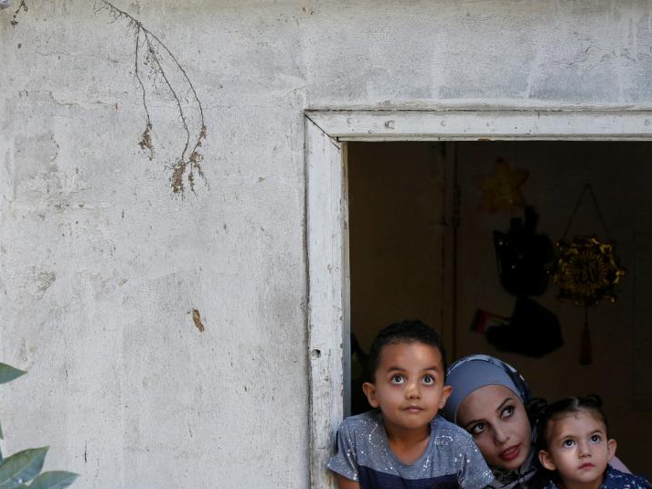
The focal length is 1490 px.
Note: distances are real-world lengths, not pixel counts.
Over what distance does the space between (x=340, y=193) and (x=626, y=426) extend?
15.6 feet

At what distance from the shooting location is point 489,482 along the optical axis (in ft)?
16.1

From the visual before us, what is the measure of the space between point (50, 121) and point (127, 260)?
49cm

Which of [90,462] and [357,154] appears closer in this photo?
[90,462]

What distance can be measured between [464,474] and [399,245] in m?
4.20

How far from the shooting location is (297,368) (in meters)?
4.76

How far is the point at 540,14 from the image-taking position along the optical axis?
15.0ft

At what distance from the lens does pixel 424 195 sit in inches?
358

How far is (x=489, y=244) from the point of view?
9062 millimetres

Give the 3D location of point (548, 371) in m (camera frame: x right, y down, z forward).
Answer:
(1.36, 0.78, 9.04)

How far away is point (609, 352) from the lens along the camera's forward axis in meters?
9.00

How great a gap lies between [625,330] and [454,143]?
1543 millimetres

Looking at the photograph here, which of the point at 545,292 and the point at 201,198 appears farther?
the point at 545,292

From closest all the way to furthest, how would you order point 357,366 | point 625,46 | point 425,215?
1. point 625,46
2. point 357,366
3. point 425,215

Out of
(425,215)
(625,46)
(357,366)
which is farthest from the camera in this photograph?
(425,215)

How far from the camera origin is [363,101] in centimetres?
464

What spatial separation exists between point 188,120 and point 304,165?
388 millimetres

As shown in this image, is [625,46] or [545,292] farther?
[545,292]

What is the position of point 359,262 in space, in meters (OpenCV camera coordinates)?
(0.20, 0.11, 8.77)

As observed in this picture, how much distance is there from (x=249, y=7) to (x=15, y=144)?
85 cm

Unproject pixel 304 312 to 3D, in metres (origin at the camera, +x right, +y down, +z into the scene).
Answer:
(-0.07, 0.21, 4.73)

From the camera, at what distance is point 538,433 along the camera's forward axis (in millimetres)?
5269

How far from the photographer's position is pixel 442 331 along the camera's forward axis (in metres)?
9.09
